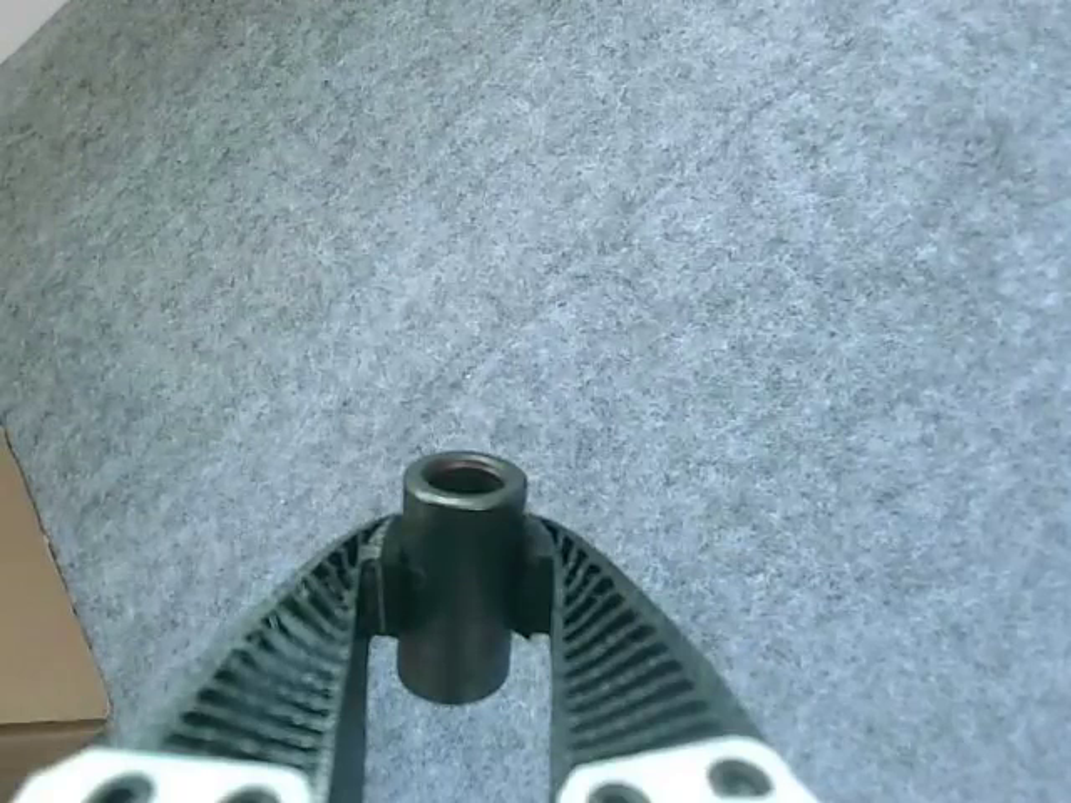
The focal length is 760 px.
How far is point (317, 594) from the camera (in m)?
0.10
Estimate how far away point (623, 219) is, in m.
0.21
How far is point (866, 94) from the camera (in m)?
0.20
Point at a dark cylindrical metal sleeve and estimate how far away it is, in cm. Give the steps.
Location: (459, 527)
Edge pixels: (442, 701), (462, 452)
Size in the image = √((462 − 442)² + (701 − 452)²) = 250 px
True size ≈ 3.9 cm
Depth = focal length × true size ÷ size in the image = 760 × 3.9 ÷ 250 = 11.9 cm
